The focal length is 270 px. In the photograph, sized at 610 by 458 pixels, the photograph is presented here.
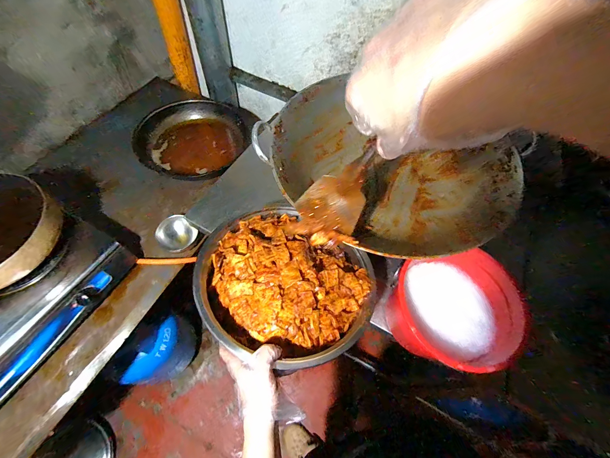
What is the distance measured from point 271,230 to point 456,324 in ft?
1.316

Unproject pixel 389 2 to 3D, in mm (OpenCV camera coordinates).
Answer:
(216, -583, 695)

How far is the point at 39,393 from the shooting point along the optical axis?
60.5cm

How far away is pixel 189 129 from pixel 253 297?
0.745 metres

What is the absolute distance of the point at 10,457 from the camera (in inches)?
21.01

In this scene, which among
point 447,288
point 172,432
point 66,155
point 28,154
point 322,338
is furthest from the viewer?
point 172,432

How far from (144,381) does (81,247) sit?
526 mm

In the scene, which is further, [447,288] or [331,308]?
[447,288]

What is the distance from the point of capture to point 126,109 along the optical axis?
1.090 metres

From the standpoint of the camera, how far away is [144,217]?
2.676 ft

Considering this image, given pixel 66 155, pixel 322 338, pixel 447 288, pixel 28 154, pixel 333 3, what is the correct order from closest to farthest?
pixel 322 338, pixel 447 288, pixel 333 3, pixel 28 154, pixel 66 155

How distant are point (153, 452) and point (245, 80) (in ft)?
5.040

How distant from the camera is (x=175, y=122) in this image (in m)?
0.943

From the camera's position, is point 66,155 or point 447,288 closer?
point 447,288

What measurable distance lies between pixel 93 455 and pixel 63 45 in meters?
1.452

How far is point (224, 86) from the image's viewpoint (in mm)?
1098

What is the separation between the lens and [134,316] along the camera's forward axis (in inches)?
26.95

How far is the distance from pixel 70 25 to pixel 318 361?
1.205 metres

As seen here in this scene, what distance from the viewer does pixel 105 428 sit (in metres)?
1.085

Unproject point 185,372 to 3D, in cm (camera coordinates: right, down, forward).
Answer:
(-53.6, 64.4, 121.8)

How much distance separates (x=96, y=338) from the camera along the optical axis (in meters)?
0.685

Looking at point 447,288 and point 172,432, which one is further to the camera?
point 172,432

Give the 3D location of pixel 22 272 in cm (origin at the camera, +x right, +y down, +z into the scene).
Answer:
(-62.5, 9.7, 59.9)
